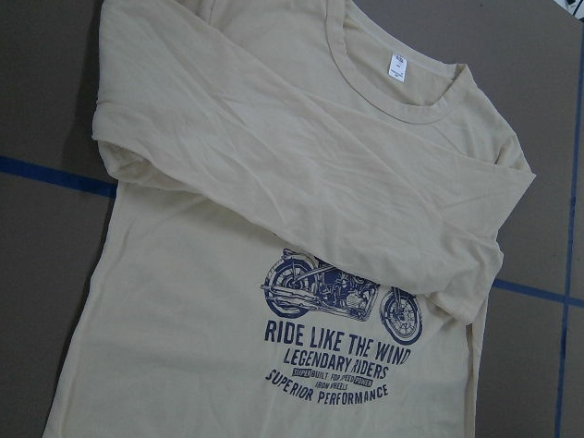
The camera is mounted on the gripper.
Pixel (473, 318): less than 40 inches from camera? Yes
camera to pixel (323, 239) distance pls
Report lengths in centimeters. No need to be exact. Approx. 37 centimeters
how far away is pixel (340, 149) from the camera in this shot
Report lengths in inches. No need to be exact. Approx. 16 inches
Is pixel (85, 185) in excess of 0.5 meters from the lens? No
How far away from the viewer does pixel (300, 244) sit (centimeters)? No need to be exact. Approx. 36 centimeters
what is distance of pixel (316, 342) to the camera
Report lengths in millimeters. Approx. 368 millimeters
